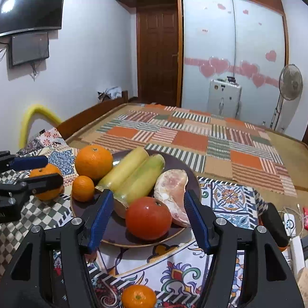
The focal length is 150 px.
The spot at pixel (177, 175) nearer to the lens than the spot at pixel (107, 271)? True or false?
False.
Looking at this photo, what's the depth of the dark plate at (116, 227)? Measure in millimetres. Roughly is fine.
164 millimeters.
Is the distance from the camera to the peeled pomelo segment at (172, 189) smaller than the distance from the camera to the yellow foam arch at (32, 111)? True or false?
True.
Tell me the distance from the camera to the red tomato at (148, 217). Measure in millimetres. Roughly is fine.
133 millimeters.
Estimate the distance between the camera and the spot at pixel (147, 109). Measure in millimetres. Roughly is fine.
1198 millimeters.
